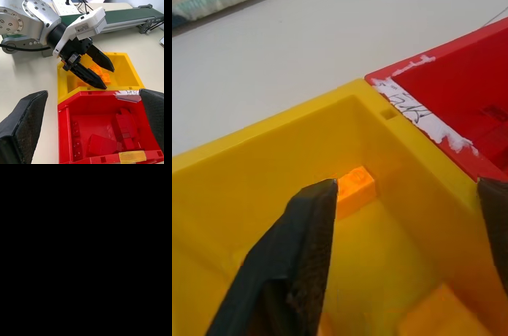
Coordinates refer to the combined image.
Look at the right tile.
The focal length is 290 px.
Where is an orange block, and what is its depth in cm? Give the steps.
Position in the image: (355, 187)
Edge pixels: (340, 176), (361, 207)
Size in pixels = √((361 − 340)² + (207 − 176)²) = 37 px
Physical size ≈ 2.4 cm
Depth = focal length × physical size ÷ size in pixels = 290 × 2.4 ÷ 37 = 18.8 cm
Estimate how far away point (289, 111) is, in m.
0.141
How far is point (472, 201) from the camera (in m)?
0.106
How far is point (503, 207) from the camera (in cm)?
8.1
